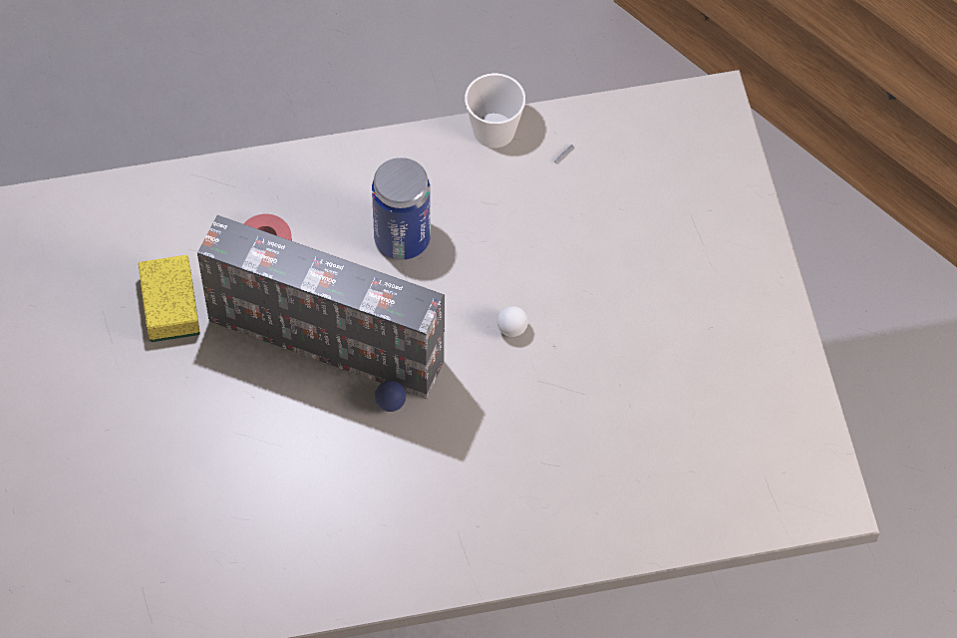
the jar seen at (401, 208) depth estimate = 10.0 ft
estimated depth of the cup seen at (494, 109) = 10.7 ft
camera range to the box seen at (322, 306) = 9.7 ft
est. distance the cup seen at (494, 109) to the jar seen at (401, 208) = 0.9 ft
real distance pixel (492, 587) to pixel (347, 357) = 1.2 ft
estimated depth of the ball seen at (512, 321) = 10.1 ft
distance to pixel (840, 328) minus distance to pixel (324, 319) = 3.8 ft
